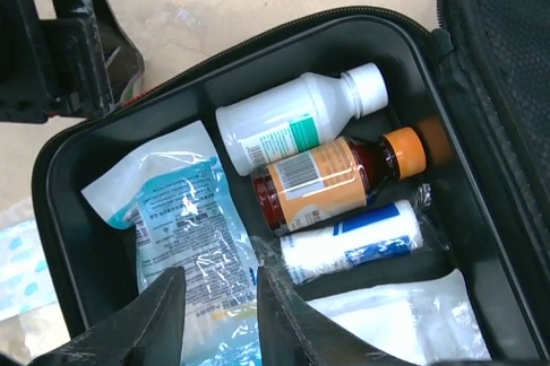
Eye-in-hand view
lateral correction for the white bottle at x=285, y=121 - Right
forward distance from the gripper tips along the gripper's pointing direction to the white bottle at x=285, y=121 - 13.1 cm
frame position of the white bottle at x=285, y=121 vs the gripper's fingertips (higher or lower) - Higher
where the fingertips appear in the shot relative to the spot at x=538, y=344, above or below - Above
